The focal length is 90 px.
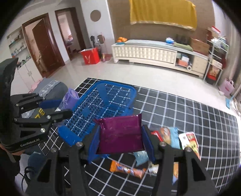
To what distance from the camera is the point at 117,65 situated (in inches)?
62.47

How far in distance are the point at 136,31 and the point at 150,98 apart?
5.167ft

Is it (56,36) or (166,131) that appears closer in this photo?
(166,131)

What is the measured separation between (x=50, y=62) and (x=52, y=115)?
3.394 meters

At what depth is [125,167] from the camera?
8.77 inches

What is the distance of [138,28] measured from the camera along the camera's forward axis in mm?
1233

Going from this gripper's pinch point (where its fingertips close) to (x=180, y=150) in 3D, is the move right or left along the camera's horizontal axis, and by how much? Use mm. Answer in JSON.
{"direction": "right", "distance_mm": 58}

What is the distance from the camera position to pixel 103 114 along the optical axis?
39.8 centimetres

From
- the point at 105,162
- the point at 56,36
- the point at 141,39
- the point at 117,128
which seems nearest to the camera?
the point at 117,128

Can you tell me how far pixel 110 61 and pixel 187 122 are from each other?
71.39 inches

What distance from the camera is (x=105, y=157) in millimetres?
271

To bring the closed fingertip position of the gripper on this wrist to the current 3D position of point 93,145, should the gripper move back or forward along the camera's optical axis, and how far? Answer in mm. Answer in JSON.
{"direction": "back", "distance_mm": 44}

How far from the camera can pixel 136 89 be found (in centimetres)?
46.7

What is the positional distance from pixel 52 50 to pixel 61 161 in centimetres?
319.1

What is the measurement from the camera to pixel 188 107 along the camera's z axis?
346 mm

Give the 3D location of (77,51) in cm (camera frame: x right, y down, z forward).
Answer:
(-178.2, -211.2, 310.7)

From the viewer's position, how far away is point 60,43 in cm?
185.9

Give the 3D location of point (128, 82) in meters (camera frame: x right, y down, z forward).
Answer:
(0.105, -0.284, 1.227)

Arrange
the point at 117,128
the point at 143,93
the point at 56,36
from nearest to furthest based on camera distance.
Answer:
the point at 117,128
the point at 143,93
the point at 56,36

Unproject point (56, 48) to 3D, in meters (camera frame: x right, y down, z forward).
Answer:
(-1.878, -1.590, 1.865)

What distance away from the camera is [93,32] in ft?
5.044

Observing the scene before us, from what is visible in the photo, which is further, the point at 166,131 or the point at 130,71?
the point at 130,71

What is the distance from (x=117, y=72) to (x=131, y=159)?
4.451ft

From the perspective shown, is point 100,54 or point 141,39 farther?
point 100,54

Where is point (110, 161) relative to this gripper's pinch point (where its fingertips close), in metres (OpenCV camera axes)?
(-0.036, 0.158, 0.130)

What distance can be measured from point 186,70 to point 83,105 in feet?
5.077

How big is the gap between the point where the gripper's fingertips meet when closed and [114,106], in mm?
292
